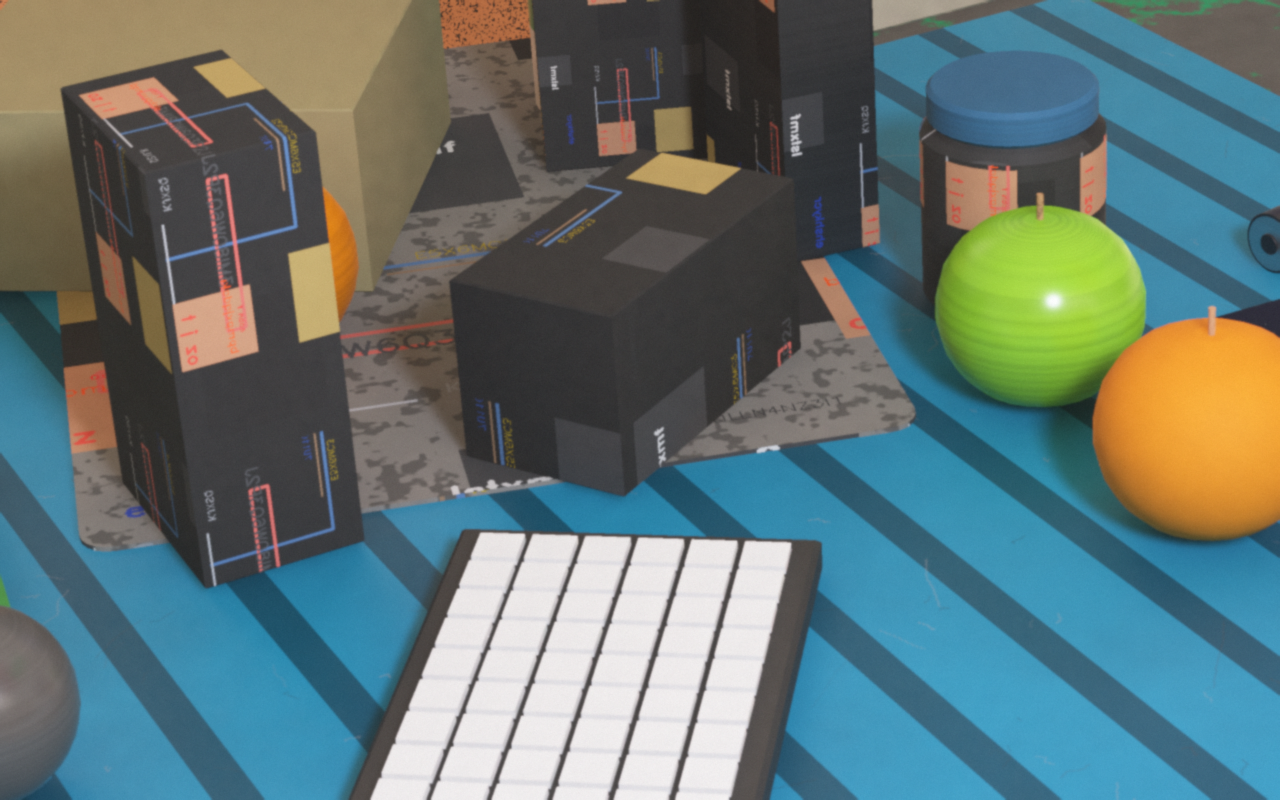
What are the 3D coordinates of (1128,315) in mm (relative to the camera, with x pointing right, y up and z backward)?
(183, 32, -1201)

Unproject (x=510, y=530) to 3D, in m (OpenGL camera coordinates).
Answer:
(-0.046, -0.047, -1.147)

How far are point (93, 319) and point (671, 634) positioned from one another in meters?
0.382

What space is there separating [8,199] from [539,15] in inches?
9.68

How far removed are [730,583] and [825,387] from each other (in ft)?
0.552

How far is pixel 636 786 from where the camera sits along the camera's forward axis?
3.274ft

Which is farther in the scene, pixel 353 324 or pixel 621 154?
pixel 621 154

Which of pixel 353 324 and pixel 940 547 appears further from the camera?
pixel 353 324

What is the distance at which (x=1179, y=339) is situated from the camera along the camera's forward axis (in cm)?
111.5

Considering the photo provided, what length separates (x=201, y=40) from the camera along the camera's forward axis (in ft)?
4.575

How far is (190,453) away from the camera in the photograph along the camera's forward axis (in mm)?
1122

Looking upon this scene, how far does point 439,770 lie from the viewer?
40.02 inches

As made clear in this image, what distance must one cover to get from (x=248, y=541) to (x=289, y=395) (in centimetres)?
5.7

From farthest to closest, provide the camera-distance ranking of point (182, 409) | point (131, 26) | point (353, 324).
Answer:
1. point (131, 26)
2. point (353, 324)
3. point (182, 409)

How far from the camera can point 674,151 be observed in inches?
57.19

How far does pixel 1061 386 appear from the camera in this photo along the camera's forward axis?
120.2 cm

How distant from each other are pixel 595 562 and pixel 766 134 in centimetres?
28.8

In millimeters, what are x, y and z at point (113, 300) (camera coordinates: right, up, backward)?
(-190, 36, -1156)

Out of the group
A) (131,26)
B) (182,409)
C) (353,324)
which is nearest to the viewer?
(182,409)

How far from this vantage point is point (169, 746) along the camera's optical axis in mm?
1063

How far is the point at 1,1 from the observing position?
1.693 m

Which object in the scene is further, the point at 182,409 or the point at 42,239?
the point at 42,239

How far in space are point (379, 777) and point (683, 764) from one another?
0.096 meters
